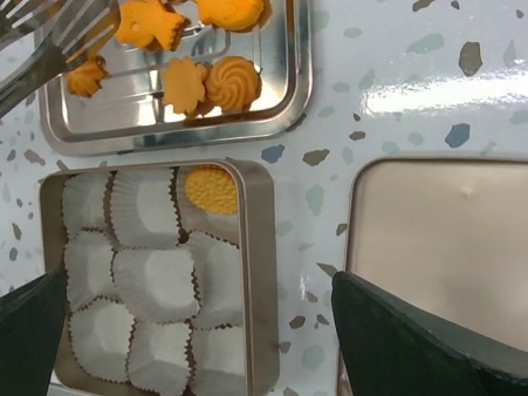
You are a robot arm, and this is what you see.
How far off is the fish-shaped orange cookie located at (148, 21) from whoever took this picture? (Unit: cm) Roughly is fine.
36 cm.
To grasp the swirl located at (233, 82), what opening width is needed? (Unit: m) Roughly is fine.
That'd be about 0.04 m.
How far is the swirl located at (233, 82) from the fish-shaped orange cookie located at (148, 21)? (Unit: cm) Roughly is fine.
Just about 9 cm.
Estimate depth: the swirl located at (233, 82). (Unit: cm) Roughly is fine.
33 cm.
